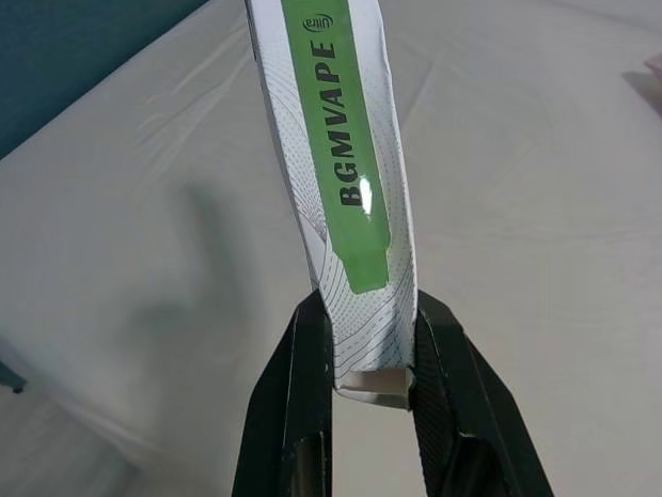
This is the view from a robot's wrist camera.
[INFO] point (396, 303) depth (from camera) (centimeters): 10
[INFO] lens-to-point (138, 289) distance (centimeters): 41
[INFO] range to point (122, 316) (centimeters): 39
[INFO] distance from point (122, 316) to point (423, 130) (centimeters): 39
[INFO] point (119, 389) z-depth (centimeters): 36
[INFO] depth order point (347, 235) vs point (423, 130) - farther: point (423, 130)
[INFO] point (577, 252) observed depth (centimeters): 42
